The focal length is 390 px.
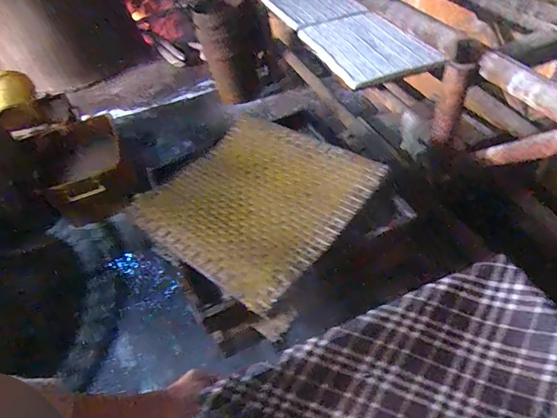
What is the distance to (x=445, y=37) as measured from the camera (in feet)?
3.582

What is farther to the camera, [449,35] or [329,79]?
[329,79]

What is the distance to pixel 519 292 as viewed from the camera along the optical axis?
62.1 cm

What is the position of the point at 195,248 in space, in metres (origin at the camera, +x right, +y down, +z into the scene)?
(-0.187, 0.089, 0.870)

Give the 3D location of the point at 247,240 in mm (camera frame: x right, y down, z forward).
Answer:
(-69, 70, 872)

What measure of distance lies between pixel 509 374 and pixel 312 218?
49.9 centimetres

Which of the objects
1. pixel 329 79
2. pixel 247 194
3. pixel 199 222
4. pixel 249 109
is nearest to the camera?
pixel 199 222

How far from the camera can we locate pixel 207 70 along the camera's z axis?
2722 mm

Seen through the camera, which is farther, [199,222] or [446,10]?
[446,10]

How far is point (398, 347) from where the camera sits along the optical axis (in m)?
0.608

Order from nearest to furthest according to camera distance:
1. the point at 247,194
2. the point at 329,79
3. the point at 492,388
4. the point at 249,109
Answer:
the point at 492,388, the point at 247,194, the point at 329,79, the point at 249,109

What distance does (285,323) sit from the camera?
2.879 feet

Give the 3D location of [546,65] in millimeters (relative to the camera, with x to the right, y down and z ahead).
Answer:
(828, -444, 1195)

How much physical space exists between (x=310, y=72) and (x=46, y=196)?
158.4cm

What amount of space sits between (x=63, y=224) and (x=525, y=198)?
1829 mm

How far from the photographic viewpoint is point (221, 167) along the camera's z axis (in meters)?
1.065

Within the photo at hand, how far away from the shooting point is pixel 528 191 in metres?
1.195

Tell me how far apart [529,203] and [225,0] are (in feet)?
6.810

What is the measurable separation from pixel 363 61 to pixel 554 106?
93.7 cm

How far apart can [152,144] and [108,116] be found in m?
0.295

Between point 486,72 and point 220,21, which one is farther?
point 220,21

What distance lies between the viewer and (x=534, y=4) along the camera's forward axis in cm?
120.6

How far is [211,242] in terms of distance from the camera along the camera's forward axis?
87.3 centimetres
